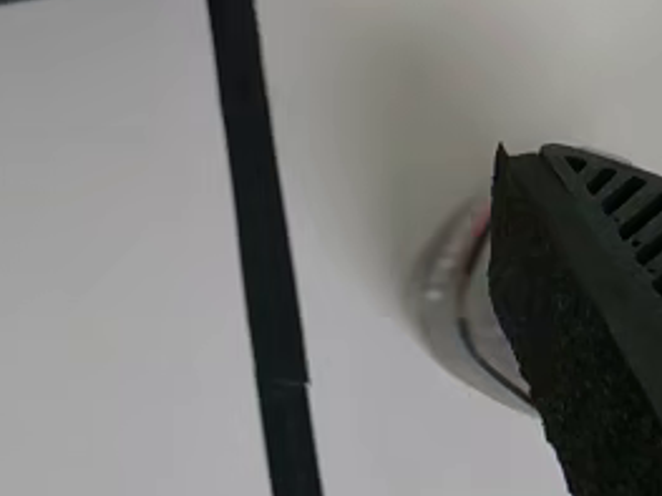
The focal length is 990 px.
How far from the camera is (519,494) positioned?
0.372 metres

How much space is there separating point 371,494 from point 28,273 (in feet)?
0.482

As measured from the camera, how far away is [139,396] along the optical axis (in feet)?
1.188

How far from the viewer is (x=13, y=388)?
358 mm

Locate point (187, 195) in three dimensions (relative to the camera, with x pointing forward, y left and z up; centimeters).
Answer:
(36.9, 5.4, 2.0)

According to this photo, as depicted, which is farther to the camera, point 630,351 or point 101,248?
point 101,248

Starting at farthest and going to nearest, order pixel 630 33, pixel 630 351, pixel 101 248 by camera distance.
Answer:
pixel 630 33 → pixel 101 248 → pixel 630 351

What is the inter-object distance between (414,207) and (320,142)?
4.2 cm

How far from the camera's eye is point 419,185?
377mm

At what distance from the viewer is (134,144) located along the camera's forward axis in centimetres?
36.9

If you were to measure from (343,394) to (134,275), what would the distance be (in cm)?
8.7

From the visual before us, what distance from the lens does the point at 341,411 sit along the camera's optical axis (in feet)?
1.209

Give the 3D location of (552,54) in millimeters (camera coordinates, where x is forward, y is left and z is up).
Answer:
(386, -85, 75)

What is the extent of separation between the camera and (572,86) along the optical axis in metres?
0.386

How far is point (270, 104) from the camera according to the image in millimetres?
375

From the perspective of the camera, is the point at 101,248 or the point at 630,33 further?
the point at 630,33

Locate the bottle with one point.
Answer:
(482, 313)

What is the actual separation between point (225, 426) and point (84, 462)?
0.052 m
